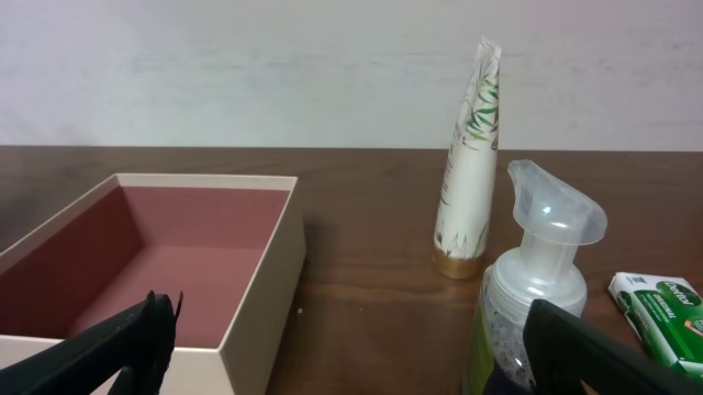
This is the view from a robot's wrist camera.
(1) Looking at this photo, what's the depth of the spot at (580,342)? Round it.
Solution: 7 centimetres
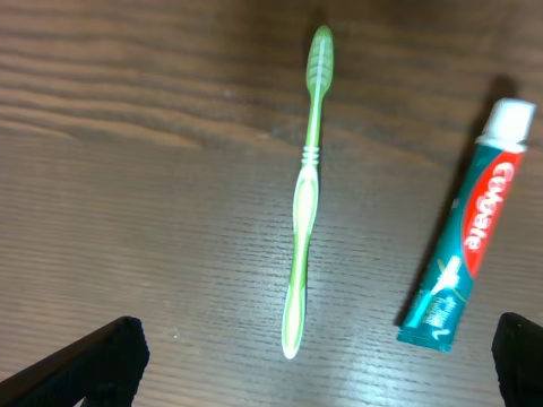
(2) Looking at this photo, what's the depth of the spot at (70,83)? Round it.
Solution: 22 centimetres
